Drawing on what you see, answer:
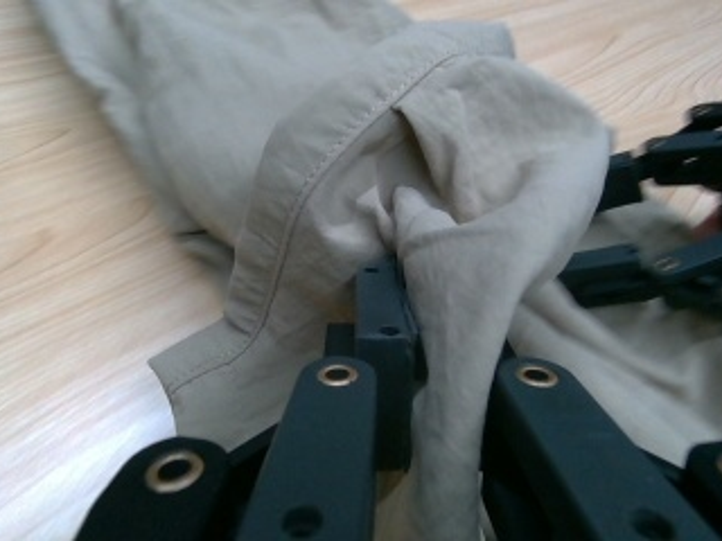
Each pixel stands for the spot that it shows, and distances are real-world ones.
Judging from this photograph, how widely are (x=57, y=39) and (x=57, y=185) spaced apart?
10.9cm

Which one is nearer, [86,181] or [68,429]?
[68,429]

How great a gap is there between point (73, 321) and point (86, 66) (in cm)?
15.4

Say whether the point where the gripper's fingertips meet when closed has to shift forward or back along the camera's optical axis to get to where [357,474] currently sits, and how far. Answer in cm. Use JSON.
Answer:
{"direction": "back", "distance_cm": 6.0}

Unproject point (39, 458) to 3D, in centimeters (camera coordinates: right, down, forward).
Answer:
(-9.8, 5.7, 14.8)

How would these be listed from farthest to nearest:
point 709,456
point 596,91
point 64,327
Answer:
point 596,91 > point 64,327 > point 709,456

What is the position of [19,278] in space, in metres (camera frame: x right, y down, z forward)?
(-0.129, 0.003, 0.184)

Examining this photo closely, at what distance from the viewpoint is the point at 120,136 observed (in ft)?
0.76

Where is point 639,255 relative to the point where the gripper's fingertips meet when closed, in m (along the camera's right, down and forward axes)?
(0.087, -0.013, 0.054)

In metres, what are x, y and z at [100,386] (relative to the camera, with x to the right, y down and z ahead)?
(-0.087, 0.039, 0.163)

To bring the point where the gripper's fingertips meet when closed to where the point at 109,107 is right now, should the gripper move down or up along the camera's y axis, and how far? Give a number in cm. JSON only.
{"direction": "up", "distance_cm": 8.7}

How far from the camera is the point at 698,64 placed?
1.137 feet

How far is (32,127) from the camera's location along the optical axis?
0.767 ft

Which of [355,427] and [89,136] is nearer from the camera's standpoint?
[355,427]

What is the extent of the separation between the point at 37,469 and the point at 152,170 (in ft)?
0.41

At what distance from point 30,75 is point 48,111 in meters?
0.04

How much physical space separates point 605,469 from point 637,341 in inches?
6.17

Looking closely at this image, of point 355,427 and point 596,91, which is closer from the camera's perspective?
point 355,427

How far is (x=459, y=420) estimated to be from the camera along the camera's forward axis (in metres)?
0.08

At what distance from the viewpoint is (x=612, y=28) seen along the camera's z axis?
366 millimetres

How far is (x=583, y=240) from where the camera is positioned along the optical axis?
22.7cm

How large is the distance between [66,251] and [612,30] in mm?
390

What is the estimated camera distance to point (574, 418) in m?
0.06

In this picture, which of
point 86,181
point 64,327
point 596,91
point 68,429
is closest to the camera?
point 68,429

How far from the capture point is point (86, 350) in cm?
17.0

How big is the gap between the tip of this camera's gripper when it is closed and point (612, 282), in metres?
0.10

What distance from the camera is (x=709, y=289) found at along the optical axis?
0.501 ft
